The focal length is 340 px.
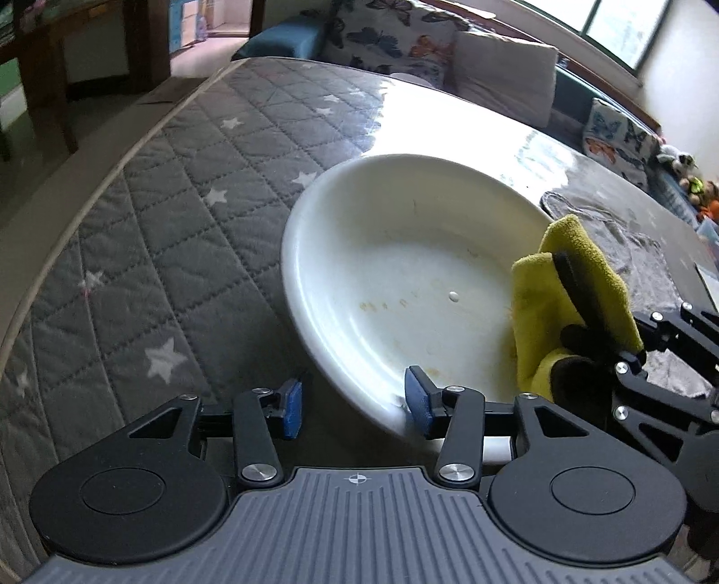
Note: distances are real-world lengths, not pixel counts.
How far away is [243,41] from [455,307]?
3458 mm

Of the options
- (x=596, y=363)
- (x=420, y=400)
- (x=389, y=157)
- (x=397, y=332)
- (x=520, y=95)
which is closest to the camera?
(x=420, y=400)

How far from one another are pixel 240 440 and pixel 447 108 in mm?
506

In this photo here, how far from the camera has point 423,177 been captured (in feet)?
0.763

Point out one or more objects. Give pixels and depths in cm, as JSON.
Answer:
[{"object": "table", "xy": [170, 234], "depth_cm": 20.8}]

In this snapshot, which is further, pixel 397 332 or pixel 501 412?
pixel 397 332

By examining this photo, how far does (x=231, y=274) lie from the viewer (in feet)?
0.658

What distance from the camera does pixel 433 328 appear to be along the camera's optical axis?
20.4 cm

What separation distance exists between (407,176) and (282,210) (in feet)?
0.312

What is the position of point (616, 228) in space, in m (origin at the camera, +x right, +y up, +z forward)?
(0.357, 0.092, 0.357)

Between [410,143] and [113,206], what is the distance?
0.984 ft

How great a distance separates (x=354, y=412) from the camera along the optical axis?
0.553ft

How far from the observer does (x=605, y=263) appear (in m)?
0.151

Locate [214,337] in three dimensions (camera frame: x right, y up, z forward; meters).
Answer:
(-0.081, -0.024, 0.175)

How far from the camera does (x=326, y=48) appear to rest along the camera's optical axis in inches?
48.76

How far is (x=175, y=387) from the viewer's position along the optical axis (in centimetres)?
15.4

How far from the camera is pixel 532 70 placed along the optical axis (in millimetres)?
1220

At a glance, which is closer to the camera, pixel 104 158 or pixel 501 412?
pixel 501 412
